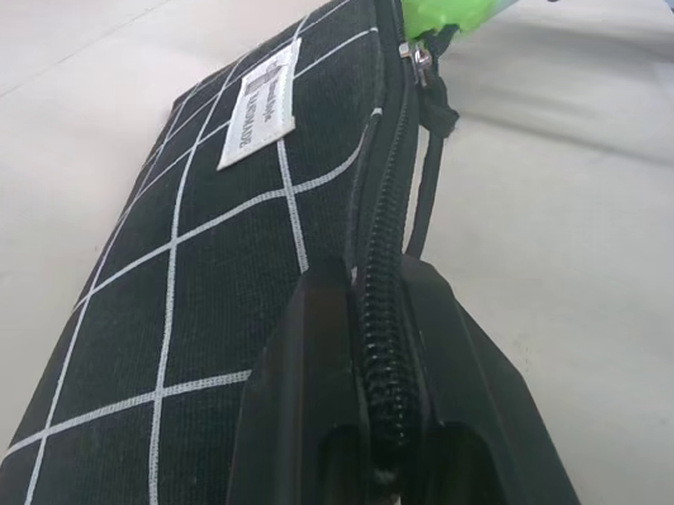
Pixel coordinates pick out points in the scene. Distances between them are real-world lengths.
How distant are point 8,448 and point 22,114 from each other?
214 mm

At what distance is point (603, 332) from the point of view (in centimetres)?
16.2

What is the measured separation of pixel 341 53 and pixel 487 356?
109mm

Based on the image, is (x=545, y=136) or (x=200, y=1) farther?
(x=200, y=1)

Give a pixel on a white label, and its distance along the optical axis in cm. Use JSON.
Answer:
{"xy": [257, 103], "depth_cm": 15.9}

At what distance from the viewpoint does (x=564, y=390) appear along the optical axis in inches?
5.73

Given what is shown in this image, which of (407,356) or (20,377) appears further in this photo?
(20,377)

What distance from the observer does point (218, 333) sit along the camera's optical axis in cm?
10.7

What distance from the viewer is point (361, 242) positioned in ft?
0.275

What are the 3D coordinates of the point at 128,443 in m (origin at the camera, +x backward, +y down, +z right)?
(-0.102, 0.040, -0.043)

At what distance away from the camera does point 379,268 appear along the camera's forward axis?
0.244 ft

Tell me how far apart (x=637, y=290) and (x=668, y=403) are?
44 mm

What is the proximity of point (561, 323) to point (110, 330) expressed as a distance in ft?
0.448

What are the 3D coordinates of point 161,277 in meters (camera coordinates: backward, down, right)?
(-0.128, 0.007, -0.045)

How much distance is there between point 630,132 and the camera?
255 mm

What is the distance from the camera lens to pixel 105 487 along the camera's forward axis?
0.323ft

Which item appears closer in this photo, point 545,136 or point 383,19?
point 383,19

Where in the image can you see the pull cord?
[426, 182]

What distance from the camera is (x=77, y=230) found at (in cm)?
20.0
